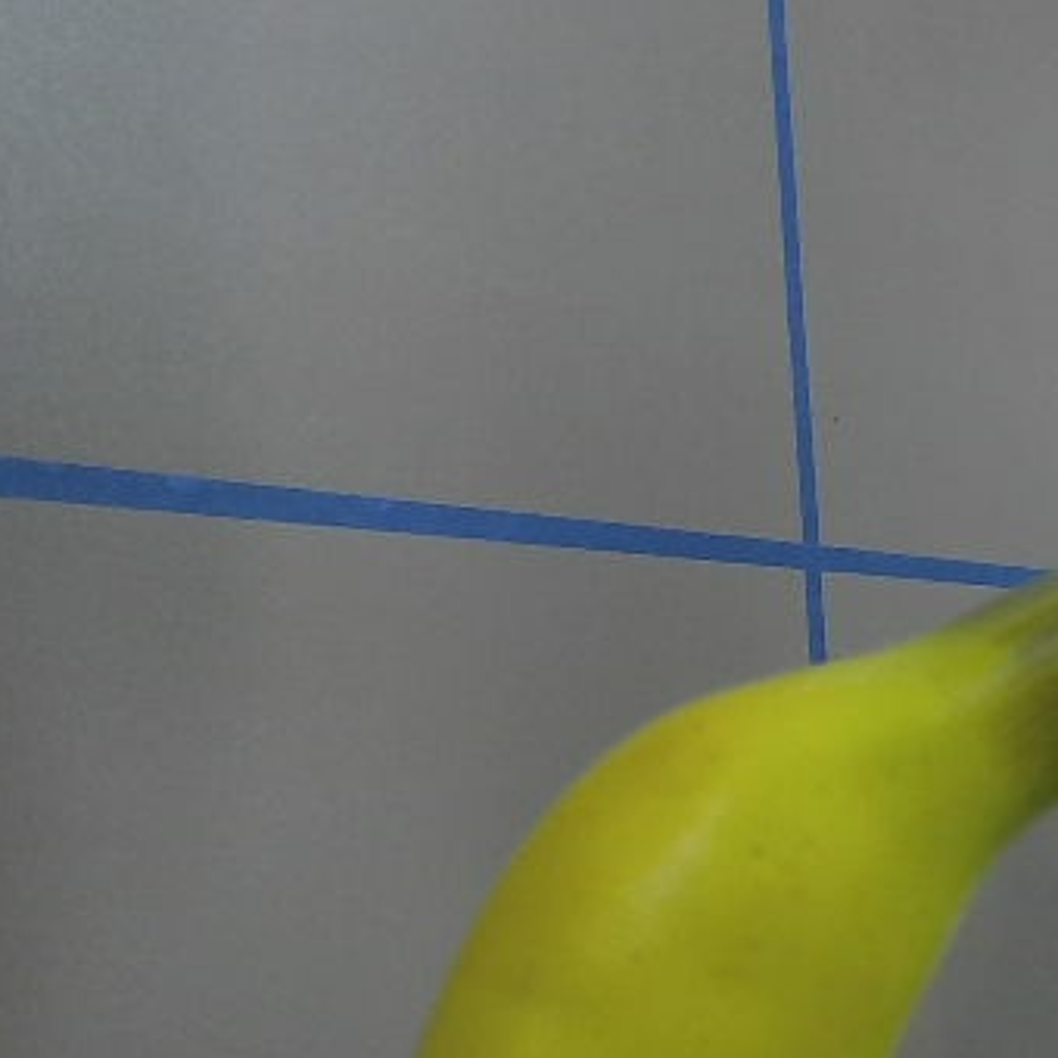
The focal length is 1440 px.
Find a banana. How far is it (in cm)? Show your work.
Pixel: (701, 956)
Edges: (569, 788), (900, 1025)
Span in pixels = sqrt((900 - 569)^2 + (1025 - 788)^2) = 407 px
Real span ≈ 3.5 cm
Depth = focal length * real span / span in pixels = 1440 * 3.5 / 407 = 12.4 cm
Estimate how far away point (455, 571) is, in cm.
43.8
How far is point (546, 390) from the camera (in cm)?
47.2
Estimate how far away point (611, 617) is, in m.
0.478
